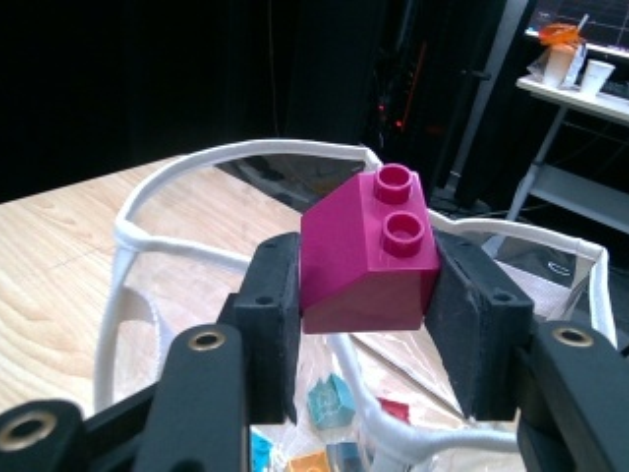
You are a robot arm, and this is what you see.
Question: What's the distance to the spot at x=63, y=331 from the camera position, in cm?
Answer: Maybe 39.5 cm.

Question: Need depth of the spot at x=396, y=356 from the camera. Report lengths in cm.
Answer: 42.3 cm or so.

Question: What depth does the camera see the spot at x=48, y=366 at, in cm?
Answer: The depth is 36.4 cm.

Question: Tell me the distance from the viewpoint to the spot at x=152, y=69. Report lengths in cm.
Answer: 143.2 cm from the camera.

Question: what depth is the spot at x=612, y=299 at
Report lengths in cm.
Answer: Close to 164.2 cm.

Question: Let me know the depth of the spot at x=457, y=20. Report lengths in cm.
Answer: 162.0 cm.

